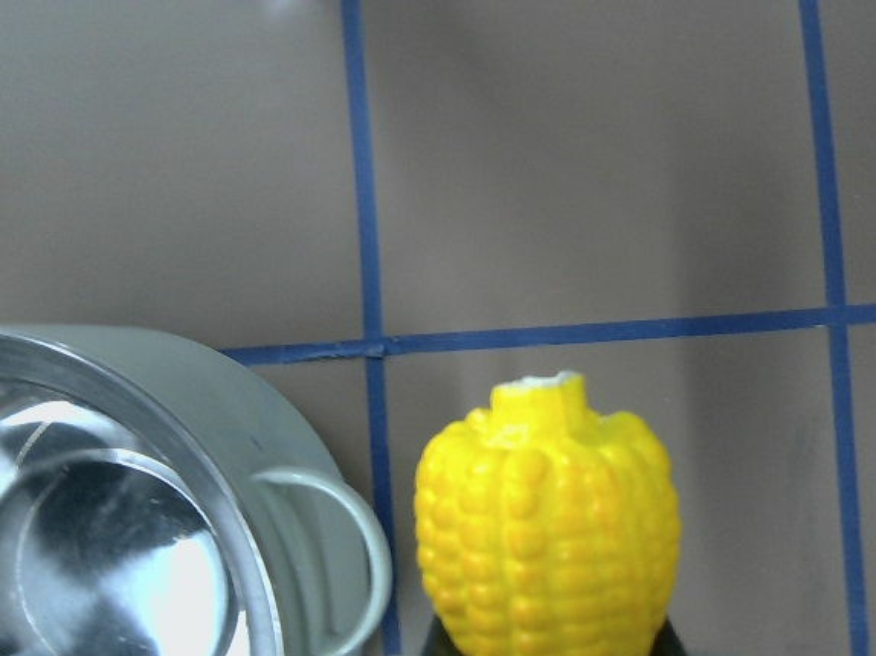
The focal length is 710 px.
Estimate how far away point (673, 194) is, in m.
0.367
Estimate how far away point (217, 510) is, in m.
0.242
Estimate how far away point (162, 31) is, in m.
0.375
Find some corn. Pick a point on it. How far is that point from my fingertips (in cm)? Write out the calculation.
Where the fingertips would meet: pixel (544, 623), depth ~ 16.0 cm
Corn: pixel (547, 502), depth ~ 11.1 cm
Ahead = object depth - fingertip depth = 11.1 - 16.0 = -4.9 cm
Right of the fingertips ~ -0.3 cm
Down from the fingertips ~ -3.7 cm
Total distance = sqrt(ahead**2 + right**2 + down**2) = sqrt((-4.9)**2 + (-0.3)**2 + (-3.7)**2) = 6.1 cm
